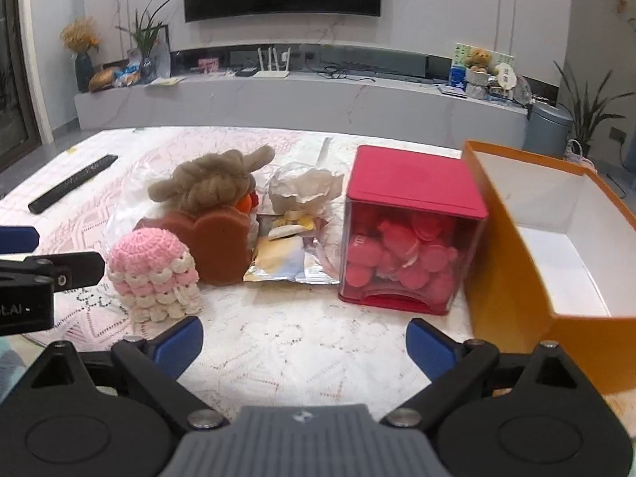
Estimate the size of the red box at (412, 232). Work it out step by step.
Physical span ≈ 15.0 cm
Opposite edges: (401, 310), (424, 153)
Span in pixels = √((424 - 401)² + (310 - 153)²) = 159 px
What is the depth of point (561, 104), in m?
1.50
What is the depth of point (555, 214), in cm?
39.2
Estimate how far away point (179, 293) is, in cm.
29.1
